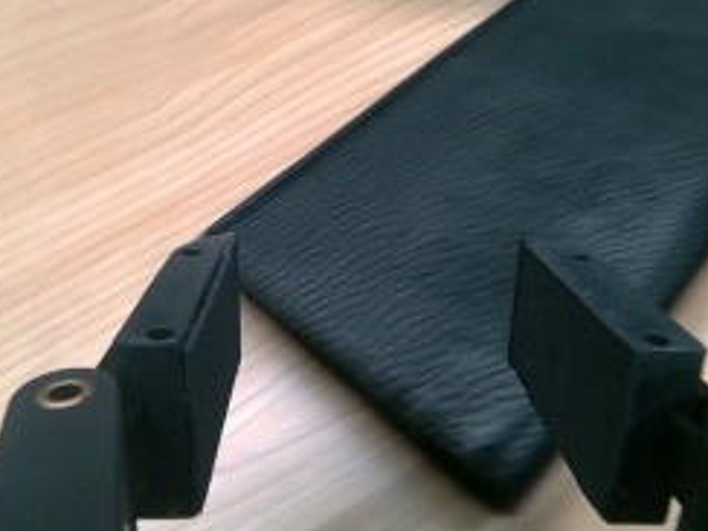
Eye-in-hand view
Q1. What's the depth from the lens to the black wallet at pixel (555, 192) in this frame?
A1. roughly 16.2cm

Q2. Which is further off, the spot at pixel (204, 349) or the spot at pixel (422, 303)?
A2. the spot at pixel (422, 303)

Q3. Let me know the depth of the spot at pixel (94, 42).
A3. roughly 24.5cm

